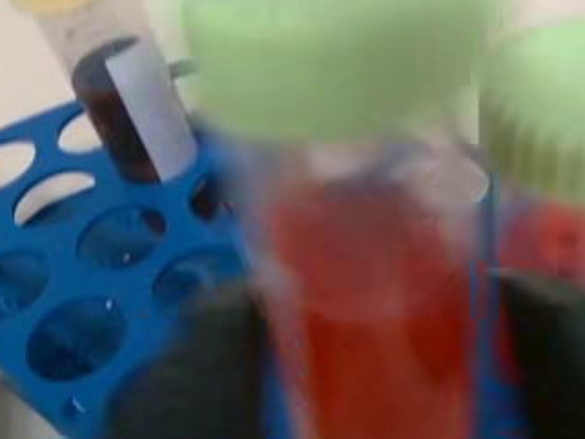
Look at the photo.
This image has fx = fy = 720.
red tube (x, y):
(361, 347)
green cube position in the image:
green cube not visible
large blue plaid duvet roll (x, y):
not in the image
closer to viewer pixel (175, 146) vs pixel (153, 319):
pixel (153, 319)
